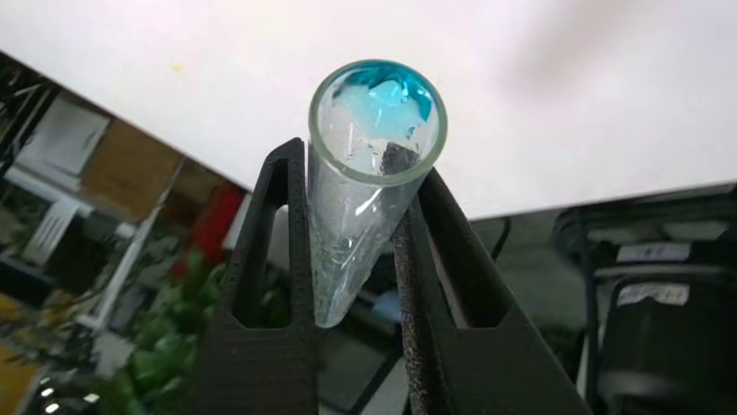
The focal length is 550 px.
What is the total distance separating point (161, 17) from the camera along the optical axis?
293mm

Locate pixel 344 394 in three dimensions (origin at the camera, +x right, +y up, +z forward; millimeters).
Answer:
(-114, -825, 2478)

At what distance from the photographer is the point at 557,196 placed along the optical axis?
32.9 centimetres

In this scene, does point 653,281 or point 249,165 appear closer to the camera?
point 653,281

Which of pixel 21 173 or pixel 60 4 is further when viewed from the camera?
pixel 21 173

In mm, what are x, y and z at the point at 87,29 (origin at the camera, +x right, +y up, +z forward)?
(-184, 117, 334)

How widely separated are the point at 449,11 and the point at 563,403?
0.593 ft

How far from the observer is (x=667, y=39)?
20.1cm

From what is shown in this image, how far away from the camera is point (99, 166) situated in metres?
2.23

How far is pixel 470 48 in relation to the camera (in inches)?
9.34

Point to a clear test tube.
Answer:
(372, 132)

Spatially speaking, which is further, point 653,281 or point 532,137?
point 653,281

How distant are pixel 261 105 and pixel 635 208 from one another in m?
0.23

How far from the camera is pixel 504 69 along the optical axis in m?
0.24

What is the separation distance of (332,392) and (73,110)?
179.1 centimetres

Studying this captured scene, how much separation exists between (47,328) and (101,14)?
277.8 cm

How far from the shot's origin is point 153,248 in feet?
10.51

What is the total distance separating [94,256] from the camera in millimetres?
2693
